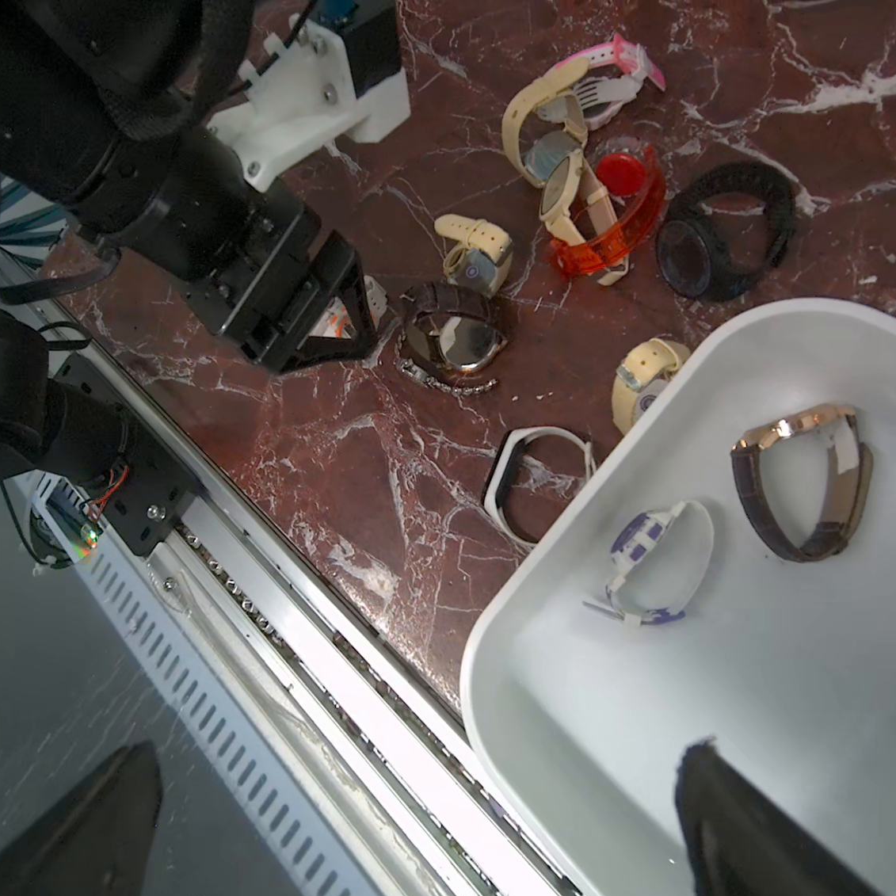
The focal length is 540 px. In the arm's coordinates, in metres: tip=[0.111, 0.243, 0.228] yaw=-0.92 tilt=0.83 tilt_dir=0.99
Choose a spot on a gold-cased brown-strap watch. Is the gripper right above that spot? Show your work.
Gold-cased brown-strap watch: at (804, 486)
Where the gripper would land: (542, 691)
Gap right in the image ≈ 0.134 m
Gap up in the image ≈ 0.094 m
Image right, in the arm's axes = (cos(yaw), sin(yaw)) = (cos(-0.92), sin(-0.92)) = (0.606, -0.796)
Image up, in the arm's axes = (-sin(yaw), cos(yaw)) = (0.796, 0.606)
Move = gap right × image right + gap up × image up = 0.134 × (0.606, -0.796) + 0.094 × (0.796, 0.606) = (0.156, -0.050) m
Goal = tip + move = (0.111, 0.243) + (0.156, -0.050) = (0.267, 0.193) m
Length of the move = √(0.156² + (-0.050)²) = 0.164 m
Lined up (within 0.02 m)? 0.164 ≥ 0.02, so no
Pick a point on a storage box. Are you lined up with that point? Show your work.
Storage box: at (854, 700)
Where the gripper would land: (542, 691)
Gap right in the image ≈ 0.138 m
Gap up in the image ≈ 0.000 m
Image right, in the arm's axes = (cos(yaw), sin(yaw)) = (cos(-0.92), sin(-0.92)) = (0.606, -0.796)
Image up, in the arm's axes = (-sin(yaw), cos(yaw)) = (0.796, 0.606)
Move = gap right × image right + gap up × image up = 0.138 × (0.606, -0.796) + 0.000 × (0.796, 0.606) = (0.084, -0.110) m
Goal = tip + move = (0.111, 0.243) + (0.084, -0.110) = (0.195, 0.133) m
Length of the move = √(0.084² + (-0.110)²) = 0.138 m
Lined up (within 0.02 m)? 0.138 ≥ 0.02, so no
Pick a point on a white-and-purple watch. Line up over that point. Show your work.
White-and-purple watch: at (655, 560)
Where the gripper would land: (542, 691)
Gap right in the image ≈ 0.062 m
Gap up in the image ≈ 0.062 m
Image right, in the arm's axes = (cos(yaw), sin(yaw)) = (cos(-0.92), sin(-0.92)) = (0.606, -0.796)
Image up, in the arm's axes = (-sin(yaw), cos(yaw)) = (0.796, 0.606)
Move = gap right × image right + gap up × image up = 0.062 × (0.606, -0.796) + 0.062 × (0.796, 0.606) = (0.087, -0.012) m
Goal = tip + move = (0.111, 0.243) + (0.087, -0.012) = (0.198, 0.231) m
Length of the move = √(0.087² + (-0.012)²) = 0.088 m
Lined up before the move (within 0.02 m)? 0.088 ≥ 0.02, so no
